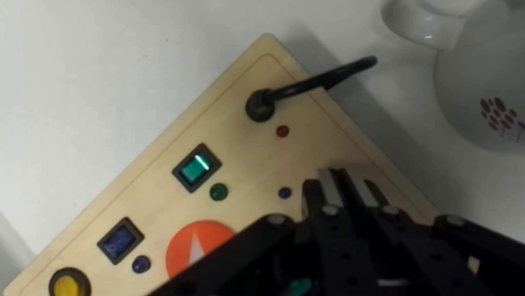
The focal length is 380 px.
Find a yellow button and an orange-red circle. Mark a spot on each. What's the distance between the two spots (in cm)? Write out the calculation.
Yellow button: pixel (67, 290), depth ≈ 19.2 cm
Orange-red circle: pixel (181, 248), depth ≈ 18.5 cm
Offset in the image plane ≈ 6.4 cm
Depth offset = 19.2 − 18.5 = 0.7 cm
Straight-line distance = √(offset in the image plane² + depth offset²) = √(6.4² + 0.7²) = 6.4 cm
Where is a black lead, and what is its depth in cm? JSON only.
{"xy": [320, 80], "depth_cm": 16.4}
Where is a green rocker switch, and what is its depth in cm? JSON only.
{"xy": [196, 167], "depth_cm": 18.1}
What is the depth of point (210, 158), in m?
0.18
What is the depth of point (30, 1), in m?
0.22
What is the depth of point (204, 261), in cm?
10.0
